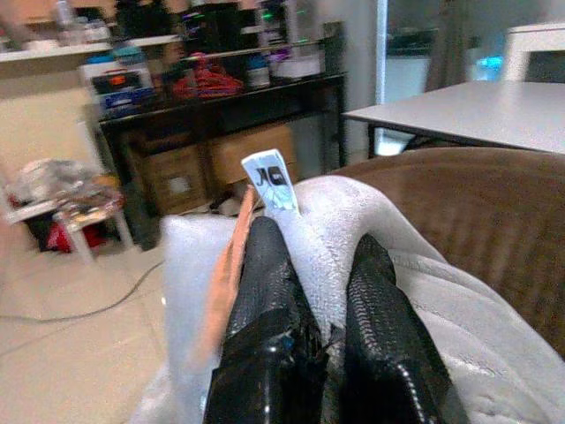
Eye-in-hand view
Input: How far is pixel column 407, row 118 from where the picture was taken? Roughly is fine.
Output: 95 cm
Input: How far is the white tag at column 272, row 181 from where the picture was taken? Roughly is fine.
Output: 9 cm
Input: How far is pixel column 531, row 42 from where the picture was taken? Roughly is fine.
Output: 114 cm
